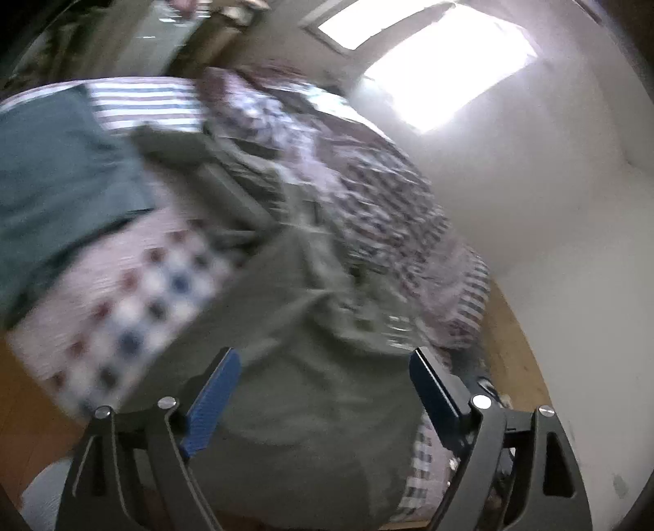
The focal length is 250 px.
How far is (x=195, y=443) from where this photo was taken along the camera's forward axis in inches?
2.44

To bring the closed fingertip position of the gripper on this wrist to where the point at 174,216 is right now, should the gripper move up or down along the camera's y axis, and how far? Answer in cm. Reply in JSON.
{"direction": "up", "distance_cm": 13.0}

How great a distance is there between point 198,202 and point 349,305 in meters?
0.331

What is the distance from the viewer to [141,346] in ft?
0.683

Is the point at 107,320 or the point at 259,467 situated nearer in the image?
the point at 107,320

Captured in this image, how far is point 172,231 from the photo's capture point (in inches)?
11.44

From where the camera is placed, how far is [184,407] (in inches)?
2.62

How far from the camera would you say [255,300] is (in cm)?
34.0

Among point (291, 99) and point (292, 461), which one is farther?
point (291, 99)

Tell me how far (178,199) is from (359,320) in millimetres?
386

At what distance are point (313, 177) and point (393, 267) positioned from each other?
1.453ft

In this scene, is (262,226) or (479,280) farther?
(479,280)

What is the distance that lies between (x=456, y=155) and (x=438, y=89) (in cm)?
44.3

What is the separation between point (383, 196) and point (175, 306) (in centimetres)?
88.4

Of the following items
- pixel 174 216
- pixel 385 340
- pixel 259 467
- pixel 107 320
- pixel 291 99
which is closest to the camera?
pixel 107 320

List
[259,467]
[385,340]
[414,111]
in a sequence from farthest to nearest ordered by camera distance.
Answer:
[414,111]
[385,340]
[259,467]

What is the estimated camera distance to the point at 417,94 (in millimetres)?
1108

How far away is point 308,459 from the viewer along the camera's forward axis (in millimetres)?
282

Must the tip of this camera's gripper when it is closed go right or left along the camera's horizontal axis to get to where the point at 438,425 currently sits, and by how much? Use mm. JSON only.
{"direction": "right", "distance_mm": 43}

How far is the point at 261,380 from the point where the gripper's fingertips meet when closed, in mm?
200

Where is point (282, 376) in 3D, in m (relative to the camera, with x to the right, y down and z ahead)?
(-0.053, 0.123, 0.317)

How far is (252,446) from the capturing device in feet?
0.812

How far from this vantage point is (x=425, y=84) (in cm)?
105.4

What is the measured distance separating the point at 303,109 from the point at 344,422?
1.003 metres

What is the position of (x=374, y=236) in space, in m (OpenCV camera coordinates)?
(0.189, -0.172, 0.889)

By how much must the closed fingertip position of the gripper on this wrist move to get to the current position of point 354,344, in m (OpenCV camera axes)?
(0.057, 0.070, 0.298)

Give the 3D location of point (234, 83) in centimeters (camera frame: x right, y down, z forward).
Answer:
(-29.2, -66.6, 60.1)
